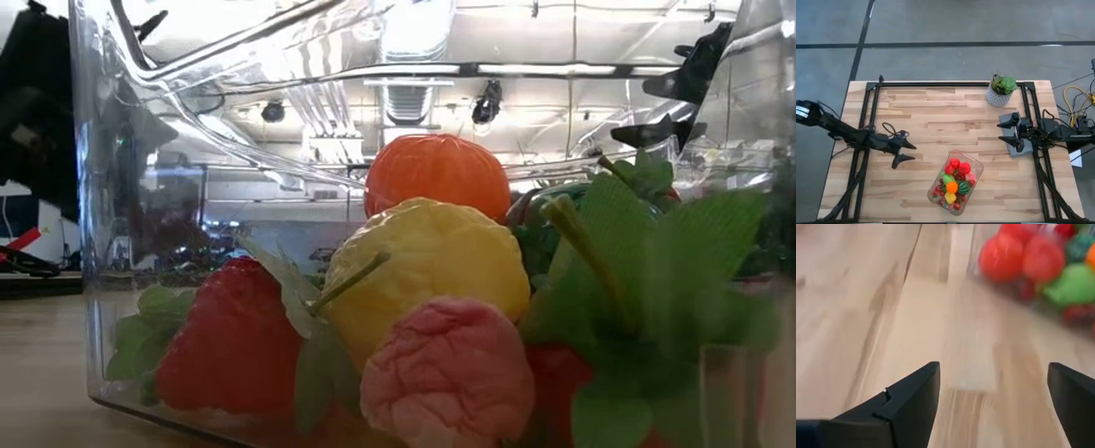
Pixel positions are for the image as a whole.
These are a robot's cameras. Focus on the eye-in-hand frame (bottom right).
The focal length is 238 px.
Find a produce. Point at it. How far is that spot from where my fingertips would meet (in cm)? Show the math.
Where the fingertips would meet: pixel (995, 372), depth ≈ 11.0 cm
Produce: pixel (1067, 270), depth ≈ 25.0 cm
Forward = object depth − fingertip depth = 25.0 − 11.0 = 14.0 cm
Right of the fingertips ≈ 9.0 cm
Down from the fingertips ≈ -8.3 cm
Distance = √(forward² + right² + down²) = √(14.0² + 9.0² + (-8.3)²) = 18.6 cm
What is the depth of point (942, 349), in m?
0.194
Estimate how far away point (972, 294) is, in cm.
25.8
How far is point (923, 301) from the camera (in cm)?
23.0
